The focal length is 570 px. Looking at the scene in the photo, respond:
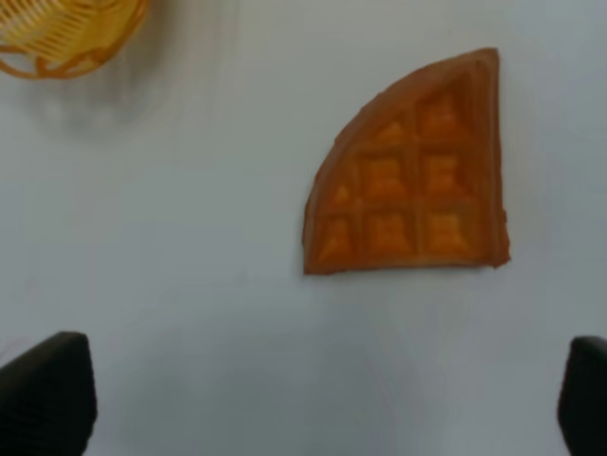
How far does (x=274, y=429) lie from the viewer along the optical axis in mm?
231

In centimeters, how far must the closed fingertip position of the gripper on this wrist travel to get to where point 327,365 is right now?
9.9

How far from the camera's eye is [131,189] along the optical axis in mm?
239

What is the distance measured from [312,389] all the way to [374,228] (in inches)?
2.65

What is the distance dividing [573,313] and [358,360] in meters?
0.079

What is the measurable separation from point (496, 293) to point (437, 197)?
4.1 cm

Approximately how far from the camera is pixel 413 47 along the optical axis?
0.732ft

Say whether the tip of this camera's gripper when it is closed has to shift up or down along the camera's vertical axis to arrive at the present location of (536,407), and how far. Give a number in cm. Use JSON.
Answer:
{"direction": "down", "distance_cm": 3.3}

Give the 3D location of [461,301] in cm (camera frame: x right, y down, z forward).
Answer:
(5.6, 2.6, 21.2)

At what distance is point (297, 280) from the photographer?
225mm

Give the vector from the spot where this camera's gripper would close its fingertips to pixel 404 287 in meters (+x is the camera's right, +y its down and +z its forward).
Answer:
(0.033, -0.009, 0.092)

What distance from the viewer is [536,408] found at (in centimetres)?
21.0

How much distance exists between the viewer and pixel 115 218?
237mm

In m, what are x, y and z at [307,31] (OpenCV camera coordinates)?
(0.000, -0.078, 0.228)

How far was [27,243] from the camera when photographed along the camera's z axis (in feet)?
0.807

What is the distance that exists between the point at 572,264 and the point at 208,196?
14.0 centimetres

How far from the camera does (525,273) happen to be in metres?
0.210

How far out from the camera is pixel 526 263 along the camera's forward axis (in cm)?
21.0

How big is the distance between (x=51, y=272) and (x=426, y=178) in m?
0.159

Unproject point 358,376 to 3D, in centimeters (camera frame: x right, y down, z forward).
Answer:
(1.9, 5.5, 21.9)

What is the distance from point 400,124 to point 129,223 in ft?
0.381

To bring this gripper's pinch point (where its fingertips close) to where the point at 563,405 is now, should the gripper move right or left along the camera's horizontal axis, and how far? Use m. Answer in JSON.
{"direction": "right", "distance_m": 0.051}
